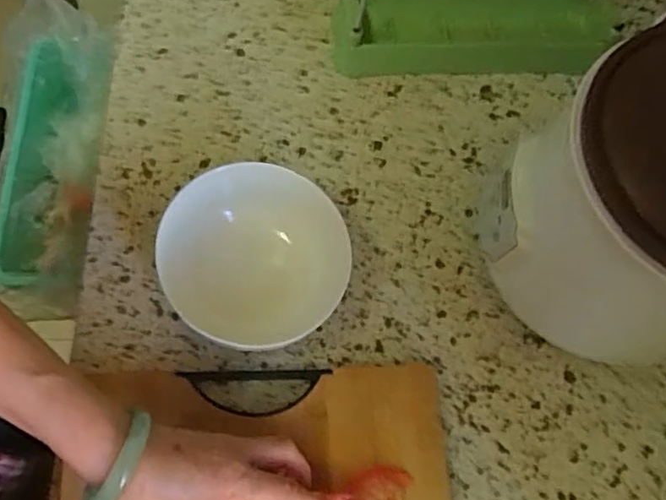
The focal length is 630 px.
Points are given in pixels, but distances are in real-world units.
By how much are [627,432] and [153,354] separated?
0.398 meters

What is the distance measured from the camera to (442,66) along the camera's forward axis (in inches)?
25.38

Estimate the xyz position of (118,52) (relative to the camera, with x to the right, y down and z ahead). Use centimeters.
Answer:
(-21.5, -19.7, 61.2)

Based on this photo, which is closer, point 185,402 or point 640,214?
point 640,214

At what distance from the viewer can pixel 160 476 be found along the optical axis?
0.371 metres

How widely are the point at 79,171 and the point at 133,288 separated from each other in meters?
0.173

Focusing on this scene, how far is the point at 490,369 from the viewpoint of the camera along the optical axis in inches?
21.91

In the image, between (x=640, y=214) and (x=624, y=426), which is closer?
(x=640, y=214)

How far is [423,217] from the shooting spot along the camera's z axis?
598mm

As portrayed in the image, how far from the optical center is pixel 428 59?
633mm

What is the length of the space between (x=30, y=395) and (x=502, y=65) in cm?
53.7

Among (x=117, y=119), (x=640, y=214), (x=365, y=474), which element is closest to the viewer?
(x=640, y=214)

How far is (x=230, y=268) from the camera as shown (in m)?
0.536

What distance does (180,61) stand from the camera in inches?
24.43

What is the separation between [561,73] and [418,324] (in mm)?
316

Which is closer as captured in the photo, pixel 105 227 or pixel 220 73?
pixel 105 227

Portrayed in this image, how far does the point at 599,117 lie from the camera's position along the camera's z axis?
0.415m

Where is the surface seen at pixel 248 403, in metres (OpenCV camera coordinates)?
(-0.070, 0.125, 0.514)

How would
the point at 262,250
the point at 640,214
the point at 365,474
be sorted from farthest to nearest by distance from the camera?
the point at 262,250, the point at 365,474, the point at 640,214

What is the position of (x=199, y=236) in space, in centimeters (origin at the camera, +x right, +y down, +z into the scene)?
(-11.4, -1.2, 52.9)

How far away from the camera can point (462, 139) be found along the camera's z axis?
0.633m

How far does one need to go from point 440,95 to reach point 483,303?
217 millimetres

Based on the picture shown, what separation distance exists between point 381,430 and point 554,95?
15.32 inches
